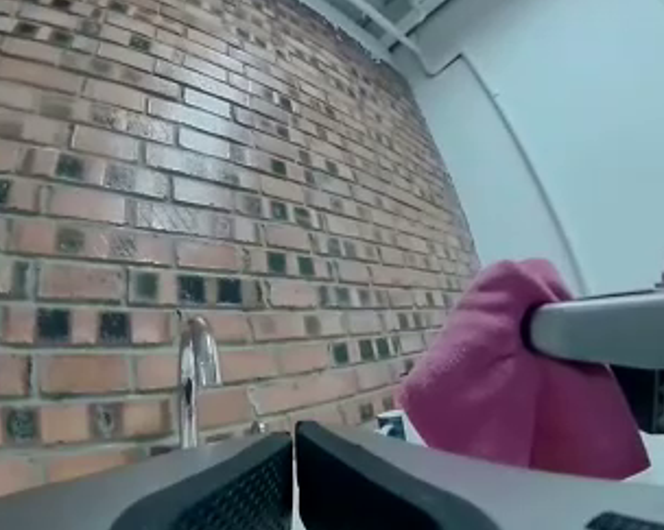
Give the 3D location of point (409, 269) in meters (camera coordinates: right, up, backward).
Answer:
(0.232, -0.013, -0.982)

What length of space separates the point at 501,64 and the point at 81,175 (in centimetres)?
185.3

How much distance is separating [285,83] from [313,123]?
5.83 inches

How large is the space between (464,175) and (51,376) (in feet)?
5.637

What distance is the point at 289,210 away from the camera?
0.703 m

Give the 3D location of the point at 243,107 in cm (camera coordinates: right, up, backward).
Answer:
(-20.4, 37.6, -71.8)

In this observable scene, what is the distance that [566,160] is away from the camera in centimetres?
124.1

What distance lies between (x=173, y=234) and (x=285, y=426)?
37.1 cm

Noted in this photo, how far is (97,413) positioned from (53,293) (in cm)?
16.6

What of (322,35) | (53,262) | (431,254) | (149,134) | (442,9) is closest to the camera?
(53,262)

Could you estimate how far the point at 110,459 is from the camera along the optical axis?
318 mm

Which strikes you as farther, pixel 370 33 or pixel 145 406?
pixel 370 33

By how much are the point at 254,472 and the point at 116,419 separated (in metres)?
0.394

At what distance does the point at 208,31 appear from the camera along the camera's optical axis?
2.413 ft

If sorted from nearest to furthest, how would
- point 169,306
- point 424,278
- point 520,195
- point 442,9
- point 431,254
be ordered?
point 169,306 < point 424,278 < point 431,254 < point 520,195 < point 442,9

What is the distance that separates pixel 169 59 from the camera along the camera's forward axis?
60.6 cm

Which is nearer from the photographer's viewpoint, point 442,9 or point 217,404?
point 217,404

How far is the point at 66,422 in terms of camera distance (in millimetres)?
298

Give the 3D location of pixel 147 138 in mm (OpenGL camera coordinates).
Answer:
(-325, 230, -510)

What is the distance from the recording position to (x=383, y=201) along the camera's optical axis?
3.342 feet

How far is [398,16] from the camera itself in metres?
1.745

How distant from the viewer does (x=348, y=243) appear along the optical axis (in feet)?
2.663

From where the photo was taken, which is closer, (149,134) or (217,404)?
(217,404)
